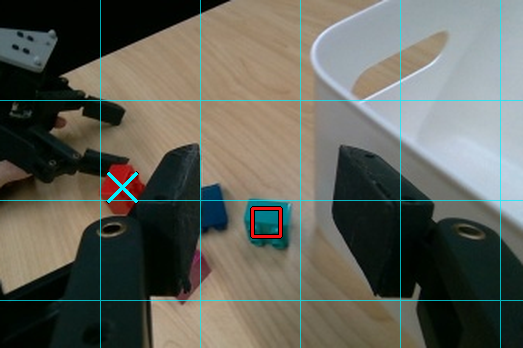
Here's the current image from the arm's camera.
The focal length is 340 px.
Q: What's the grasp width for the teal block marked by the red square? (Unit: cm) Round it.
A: About 3 cm, judging by the image.
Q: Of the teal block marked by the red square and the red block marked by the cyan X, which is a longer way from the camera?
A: The red block is farther.
